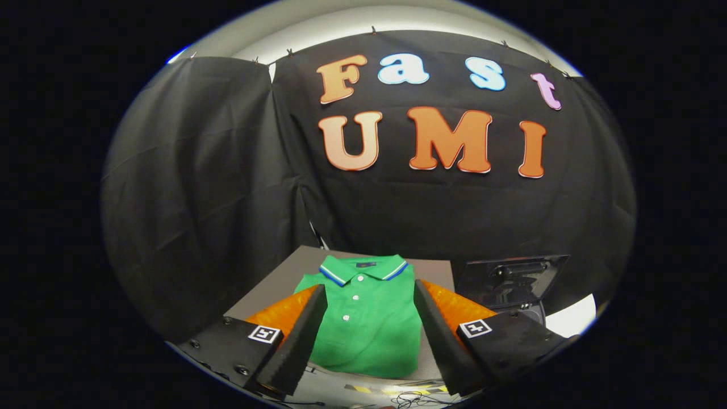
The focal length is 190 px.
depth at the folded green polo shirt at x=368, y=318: 25 centimetres.
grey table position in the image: x=272, y=279
